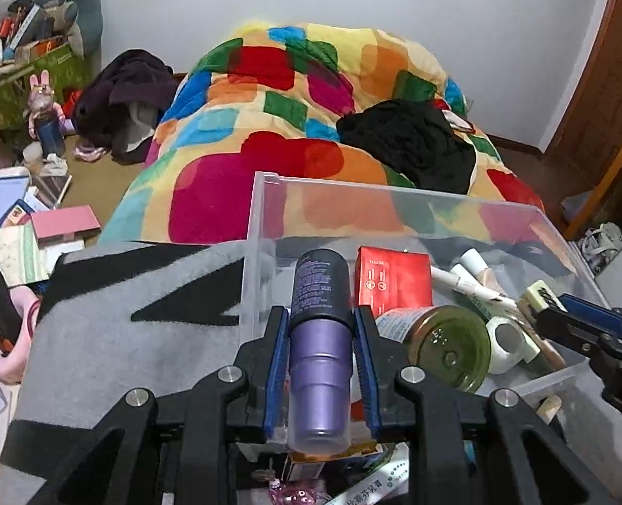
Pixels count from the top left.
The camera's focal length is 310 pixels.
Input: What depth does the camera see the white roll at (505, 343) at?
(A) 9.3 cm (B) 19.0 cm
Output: (B)
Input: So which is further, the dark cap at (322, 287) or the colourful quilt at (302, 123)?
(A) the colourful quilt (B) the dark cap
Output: (A)
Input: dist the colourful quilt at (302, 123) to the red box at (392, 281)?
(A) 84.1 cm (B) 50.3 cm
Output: (B)
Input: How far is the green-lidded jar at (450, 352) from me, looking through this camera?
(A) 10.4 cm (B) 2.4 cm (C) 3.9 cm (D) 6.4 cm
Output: (A)
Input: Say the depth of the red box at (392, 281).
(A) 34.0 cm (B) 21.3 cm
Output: (B)
